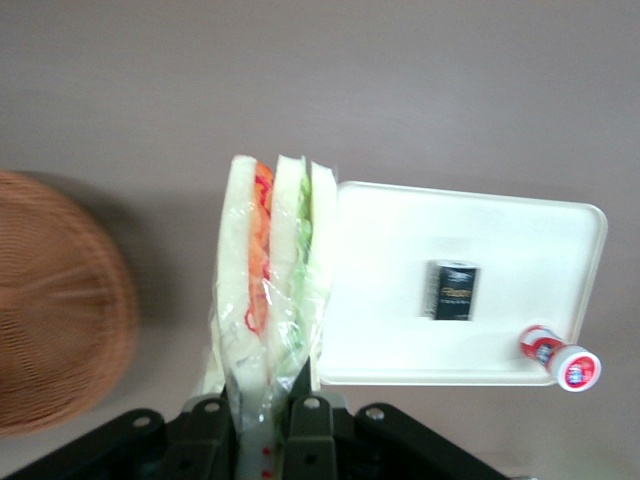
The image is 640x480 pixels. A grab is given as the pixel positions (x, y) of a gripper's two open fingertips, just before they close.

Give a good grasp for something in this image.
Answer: [[420, 295], [479, 283]]

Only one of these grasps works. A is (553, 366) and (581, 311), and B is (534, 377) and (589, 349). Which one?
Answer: B

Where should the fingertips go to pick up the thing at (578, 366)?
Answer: [[543, 381], [579, 337]]

